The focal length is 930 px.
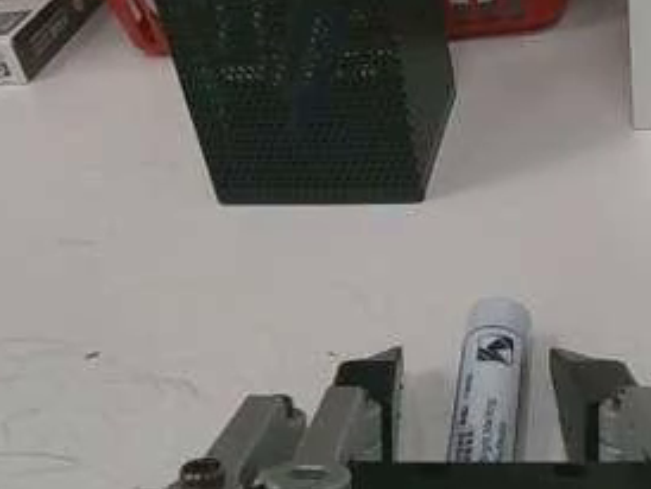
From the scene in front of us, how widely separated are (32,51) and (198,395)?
0.251m

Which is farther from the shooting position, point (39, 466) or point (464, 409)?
point (39, 466)

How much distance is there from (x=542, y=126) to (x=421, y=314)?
0.101m

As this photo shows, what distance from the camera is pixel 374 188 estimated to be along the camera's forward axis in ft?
0.987

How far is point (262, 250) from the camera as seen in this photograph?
0.977ft

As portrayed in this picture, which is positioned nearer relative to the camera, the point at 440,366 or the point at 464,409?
the point at 464,409

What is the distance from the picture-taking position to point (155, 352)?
0.270 metres

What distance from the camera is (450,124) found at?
13.20 inches

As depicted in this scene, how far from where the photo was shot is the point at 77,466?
24.3 cm

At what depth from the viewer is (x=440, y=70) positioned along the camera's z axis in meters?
0.326

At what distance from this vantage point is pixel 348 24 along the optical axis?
267 millimetres

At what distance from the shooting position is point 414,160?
290 mm

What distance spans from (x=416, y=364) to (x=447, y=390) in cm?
1.3

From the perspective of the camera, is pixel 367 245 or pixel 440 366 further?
pixel 367 245

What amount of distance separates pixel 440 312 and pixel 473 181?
0.063m

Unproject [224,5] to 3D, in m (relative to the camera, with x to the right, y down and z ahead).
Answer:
(-0.029, -0.070, 0.274)

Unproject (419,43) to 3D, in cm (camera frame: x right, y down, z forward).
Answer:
(3.0, -6.4, 29.3)

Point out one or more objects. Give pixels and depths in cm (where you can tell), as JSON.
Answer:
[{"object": "black mesh pen holder", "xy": [300, 27]}, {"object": "white pen", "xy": [493, 385], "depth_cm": 21.2}, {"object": "small box", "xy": [5, 22], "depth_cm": 44.5}]
